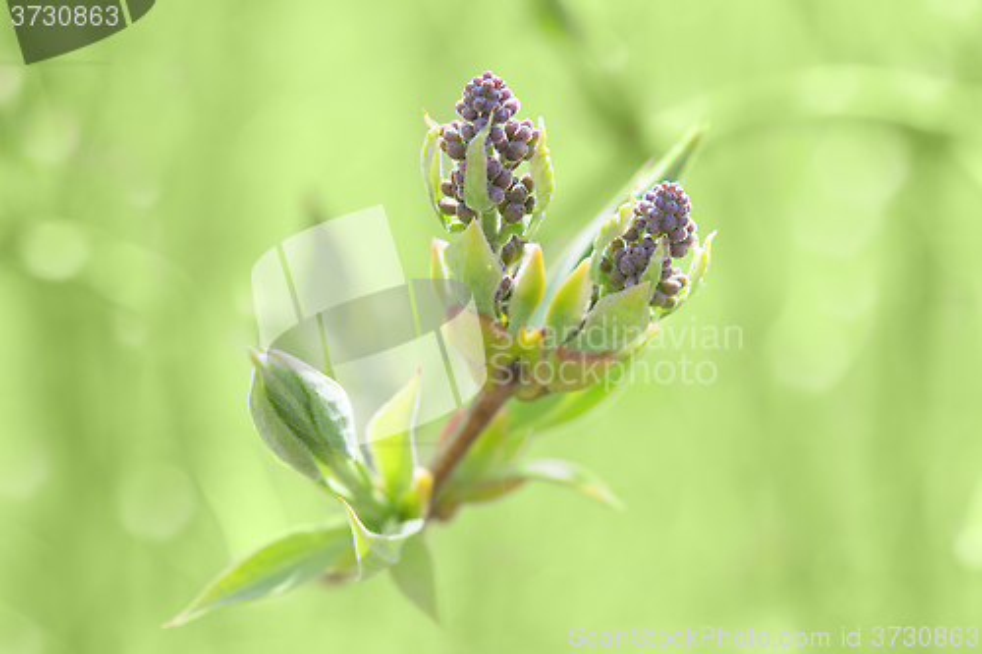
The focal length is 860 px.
[request] The flower bud cluster at [499, 150] or the green leaf at [625, 193], which one's closer?
[reply] The flower bud cluster
[request] Tell me how far into the scene the young leaf at [272, 570] sits, measured from the camera. [cm]
[reply] About 13.1 cm
[request] Which object is physically larger, the plant sprout at [513, 360] or the young leaf at [272, 570]?
[reply] The plant sprout
[request] Check whether the width of the plant sprout at [513, 360] is under 8 cm.
[reply] Yes
